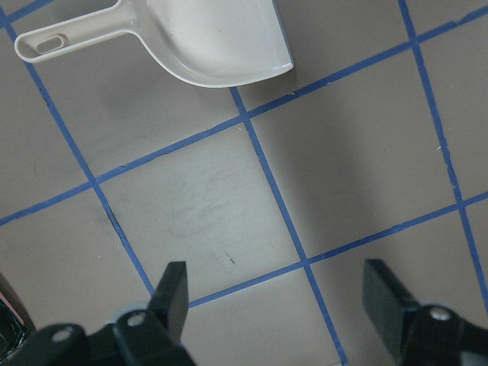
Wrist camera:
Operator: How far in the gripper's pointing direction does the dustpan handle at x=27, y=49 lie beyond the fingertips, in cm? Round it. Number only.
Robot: 27
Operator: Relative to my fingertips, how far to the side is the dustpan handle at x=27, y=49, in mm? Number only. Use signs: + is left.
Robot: 270
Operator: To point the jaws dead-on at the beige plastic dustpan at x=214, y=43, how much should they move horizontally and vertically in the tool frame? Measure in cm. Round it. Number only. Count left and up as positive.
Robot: (6, 15)
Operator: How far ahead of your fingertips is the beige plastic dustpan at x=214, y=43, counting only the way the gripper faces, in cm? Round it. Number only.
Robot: 33
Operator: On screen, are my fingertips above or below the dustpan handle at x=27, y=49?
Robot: below
